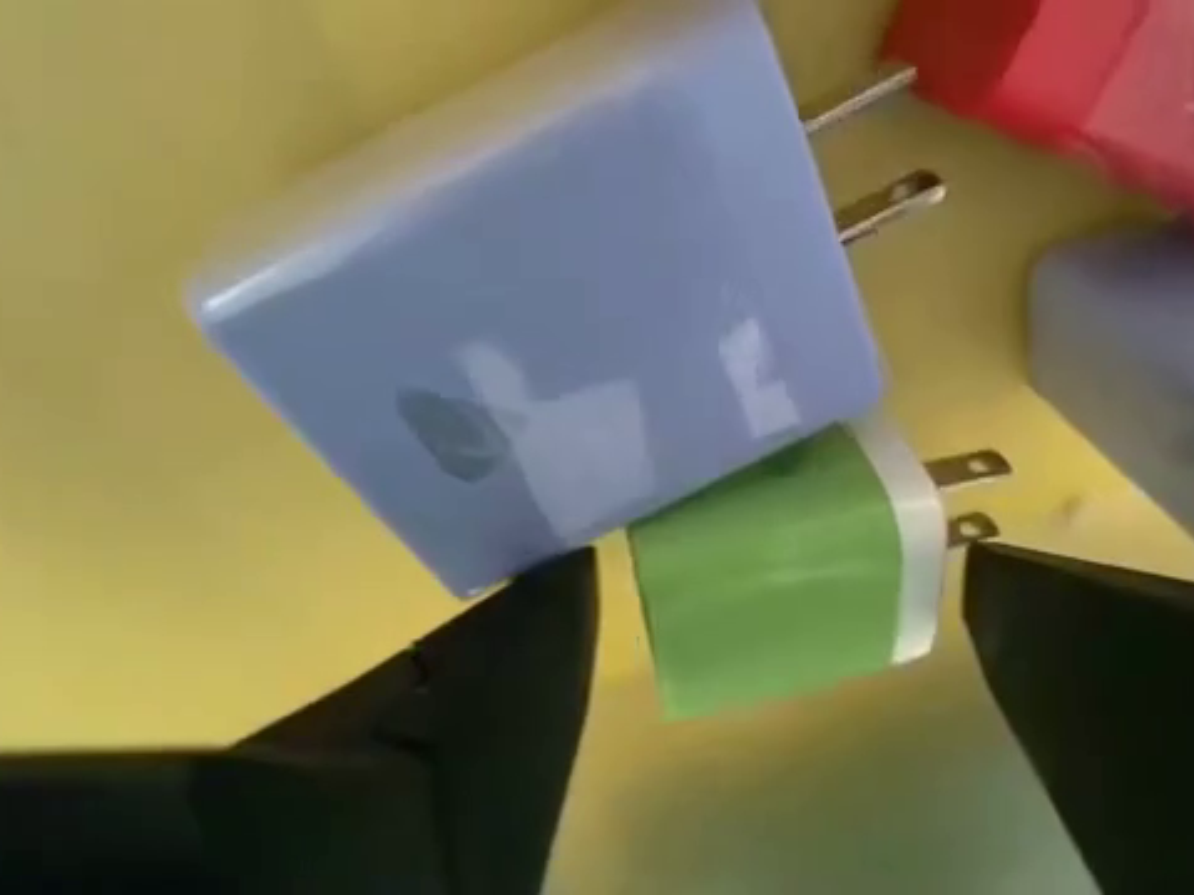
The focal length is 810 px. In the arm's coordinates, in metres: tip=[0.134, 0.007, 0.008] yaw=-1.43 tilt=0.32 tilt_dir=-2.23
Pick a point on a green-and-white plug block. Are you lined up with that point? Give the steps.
Green-and-white plug block: pixel (794, 560)
Where the gripper would land: (792, 579)
Gap right in the picture: about -0.002 m
Gap up in the picture: about 0.011 m
Picture right, in the arm's axes = (cos(yaw), sin(yaw)) = (cos(-1.43), sin(-1.43)) = (0.140, -0.990)
Picture up, in the arm's axes = (-sin(yaw), cos(yaw)) = (0.990, 0.140)
Move = gap right * picture right + gap up * picture up = -0.002 * (0.140, -0.990) + 0.011 * (0.990, 0.140) = (0.011, 0.004) m
Target = tip + move = (0.134, 0.007) + (0.011, 0.004) = (0.145, 0.011) m
Length of the move = sqrt(0.011^2 + 0.004^2) = 0.012 m
Lined up (within 0.02 m)? 0.012 < 0.02, so yes
